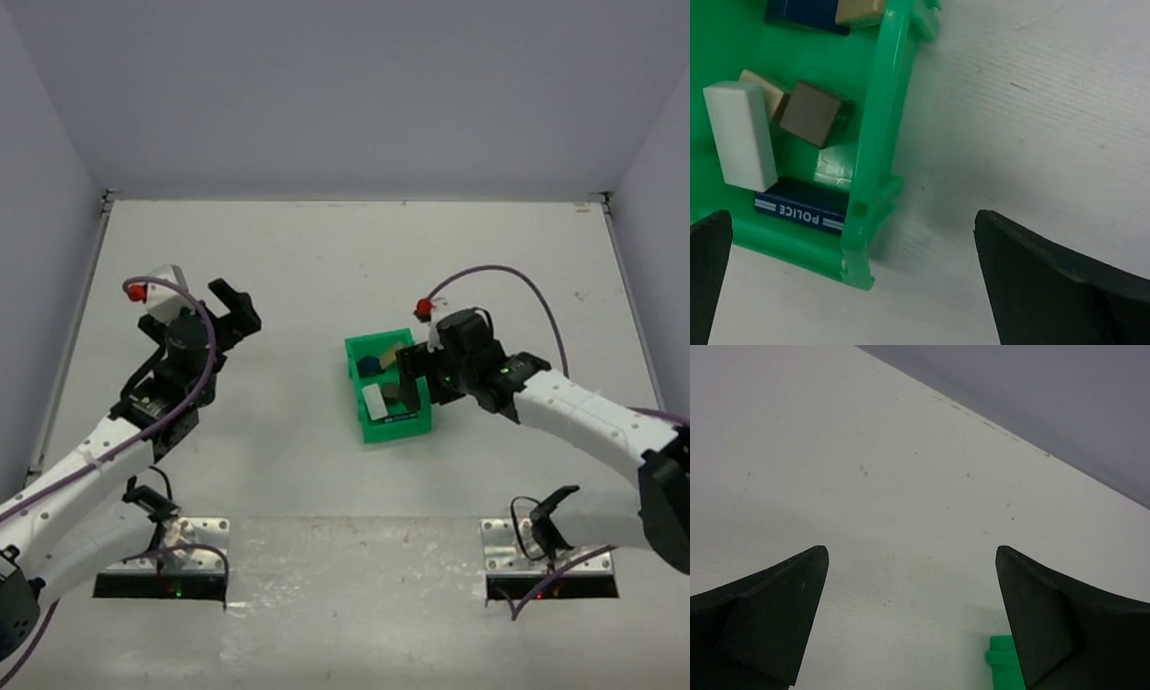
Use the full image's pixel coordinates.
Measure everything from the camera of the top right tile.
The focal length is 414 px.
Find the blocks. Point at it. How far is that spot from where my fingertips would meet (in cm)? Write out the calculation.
Where the fingertips would meet: pixel (854, 211), depth ≈ 14.9 cm
Blocks: pixel (814, 111), depth ≈ 22.1 cm
Ahead = object depth − fingertip depth = 22.1 − 14.9 = 7.2 cm
Right of the fingertips ≈ -2.2 cm
Down from the fingertips ≈ -4.5 cm
Straight-line distance = √(ahead² + right² + down²) = √(7.2² + (-2.2)² + (-4.5)²) = 8.8 cm
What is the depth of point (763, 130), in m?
0.225
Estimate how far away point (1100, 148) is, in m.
0.206
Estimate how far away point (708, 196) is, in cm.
23.0
